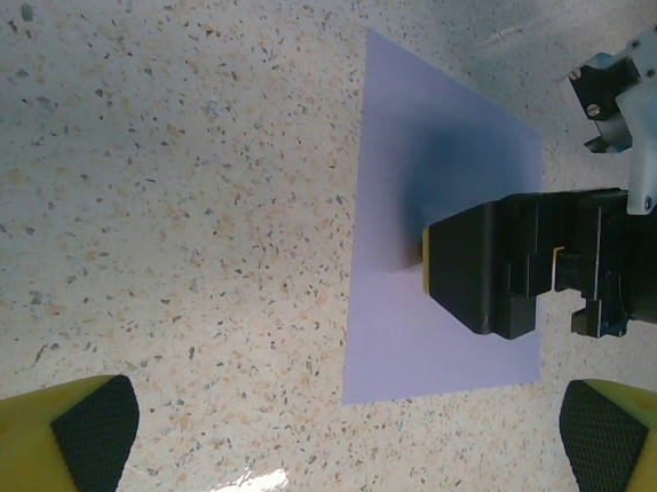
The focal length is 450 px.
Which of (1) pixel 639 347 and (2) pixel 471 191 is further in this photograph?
(1) pixel 639 347

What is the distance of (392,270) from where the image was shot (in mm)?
238

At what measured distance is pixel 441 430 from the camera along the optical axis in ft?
0.84

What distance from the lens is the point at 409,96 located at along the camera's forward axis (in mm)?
255

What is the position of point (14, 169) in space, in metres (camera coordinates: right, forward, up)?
(-0.096, 0.137, 0.023)

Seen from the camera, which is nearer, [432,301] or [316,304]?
[316,304]

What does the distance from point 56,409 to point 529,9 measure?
41.6cm

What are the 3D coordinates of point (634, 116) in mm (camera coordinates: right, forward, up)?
(131, 184, 56)

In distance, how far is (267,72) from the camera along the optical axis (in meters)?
0.20

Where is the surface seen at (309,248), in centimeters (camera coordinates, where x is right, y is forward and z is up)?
(-0.8, 20.5, -0.1)

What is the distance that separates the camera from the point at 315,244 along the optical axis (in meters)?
0.21

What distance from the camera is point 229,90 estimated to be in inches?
7.22

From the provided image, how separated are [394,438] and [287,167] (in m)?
0.15

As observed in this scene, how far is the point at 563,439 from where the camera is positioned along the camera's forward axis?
0.299 feet

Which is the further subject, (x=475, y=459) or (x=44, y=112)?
(x=475, y=459)

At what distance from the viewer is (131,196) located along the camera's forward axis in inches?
6.21

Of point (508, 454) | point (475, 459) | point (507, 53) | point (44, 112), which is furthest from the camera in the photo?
point (507, 53)

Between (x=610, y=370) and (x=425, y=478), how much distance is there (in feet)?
0.93

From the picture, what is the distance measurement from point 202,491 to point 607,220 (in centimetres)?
19.0

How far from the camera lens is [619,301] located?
7.48 inches

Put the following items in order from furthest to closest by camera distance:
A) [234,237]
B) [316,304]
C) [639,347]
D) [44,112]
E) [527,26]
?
[639,347] > [527,26] > [316,304] > [234,237] > [44,112]

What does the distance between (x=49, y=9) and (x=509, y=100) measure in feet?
0.96

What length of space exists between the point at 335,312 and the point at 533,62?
0.940ft
